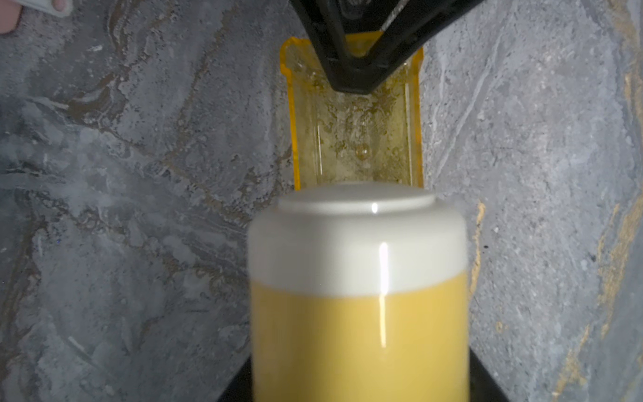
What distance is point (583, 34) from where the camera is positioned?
0.106 meters

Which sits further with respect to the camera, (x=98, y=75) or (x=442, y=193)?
(x=98, y=75)

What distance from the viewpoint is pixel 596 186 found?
11.0 centimetres

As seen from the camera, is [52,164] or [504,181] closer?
[504,181]

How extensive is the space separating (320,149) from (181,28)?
0.260 ft

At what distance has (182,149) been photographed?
148mm

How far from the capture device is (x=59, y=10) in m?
0.154

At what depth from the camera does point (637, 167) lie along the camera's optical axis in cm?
10.6

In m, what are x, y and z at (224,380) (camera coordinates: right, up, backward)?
(-0.041, -0.073, -0.152)

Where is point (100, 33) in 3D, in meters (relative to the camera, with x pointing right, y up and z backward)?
(-0.097, 0.071, -0.152)

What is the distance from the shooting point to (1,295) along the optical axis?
6.85 inches

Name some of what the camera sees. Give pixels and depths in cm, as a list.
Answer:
- pencil sharpener (358, 328): 6.1 cm
- tray (354, 138): 13.0 cm

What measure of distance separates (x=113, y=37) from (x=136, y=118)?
0.036 meters

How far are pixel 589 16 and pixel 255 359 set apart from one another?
159 mm

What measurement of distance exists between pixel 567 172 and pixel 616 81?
0.038 metres

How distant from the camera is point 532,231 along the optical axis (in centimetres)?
11.7

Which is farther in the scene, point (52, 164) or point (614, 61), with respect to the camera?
point (52, 164)

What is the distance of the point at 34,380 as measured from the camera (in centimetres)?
17.3
